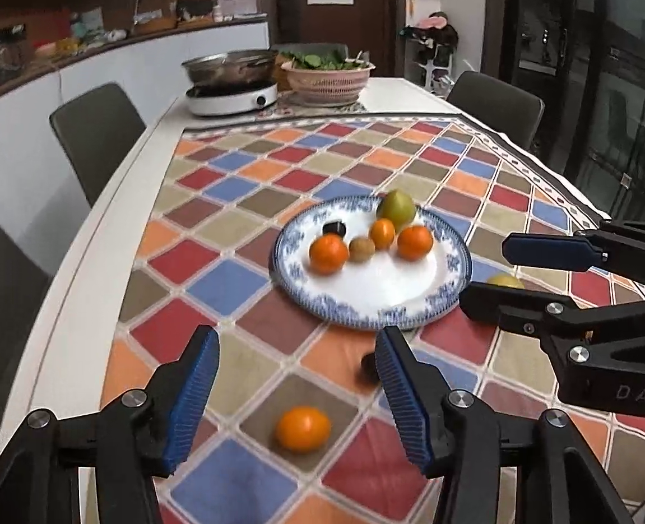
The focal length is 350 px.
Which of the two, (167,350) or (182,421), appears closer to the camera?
(182,421)

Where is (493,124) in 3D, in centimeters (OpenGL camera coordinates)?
(47.5, 36.7, -80.8)

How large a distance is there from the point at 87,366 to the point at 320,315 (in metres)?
0.230

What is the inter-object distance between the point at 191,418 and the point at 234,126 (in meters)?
0.762

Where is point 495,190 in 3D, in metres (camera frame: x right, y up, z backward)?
(0.290, 0.114, -0.514)

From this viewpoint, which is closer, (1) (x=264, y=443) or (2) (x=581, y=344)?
(2) (x=581, y=344)

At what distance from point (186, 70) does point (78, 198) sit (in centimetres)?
77.9

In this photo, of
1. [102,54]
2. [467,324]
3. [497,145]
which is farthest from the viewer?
[102,54]

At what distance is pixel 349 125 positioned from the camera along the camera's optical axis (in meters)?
0.728

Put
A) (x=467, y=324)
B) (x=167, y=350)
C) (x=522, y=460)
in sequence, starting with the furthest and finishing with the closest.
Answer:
(x=467, y=324) → (x=167, y=350) → (x=522, y=460)

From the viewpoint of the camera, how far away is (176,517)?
0.573 feet

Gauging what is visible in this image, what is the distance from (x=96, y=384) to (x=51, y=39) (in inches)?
84.90

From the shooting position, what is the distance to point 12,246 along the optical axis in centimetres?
54.0

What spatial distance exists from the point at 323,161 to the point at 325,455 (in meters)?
0.475

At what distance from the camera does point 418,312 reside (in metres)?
0.309

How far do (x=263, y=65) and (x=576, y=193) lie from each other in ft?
2.460

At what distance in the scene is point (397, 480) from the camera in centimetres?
20.5

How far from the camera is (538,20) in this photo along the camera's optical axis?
1.773 meters

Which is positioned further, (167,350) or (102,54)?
(102,54)

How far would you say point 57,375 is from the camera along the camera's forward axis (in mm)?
249

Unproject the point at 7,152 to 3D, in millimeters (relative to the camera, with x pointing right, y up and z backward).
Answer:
(-937, 317, -666)

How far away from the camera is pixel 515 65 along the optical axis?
1592 millimetres

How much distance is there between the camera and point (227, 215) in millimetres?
451
